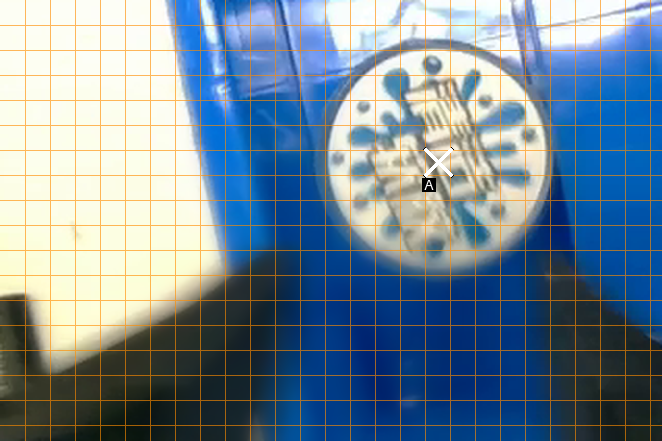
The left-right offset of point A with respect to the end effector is 5 millimetres to the right.
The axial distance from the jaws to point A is 57 millimetres.
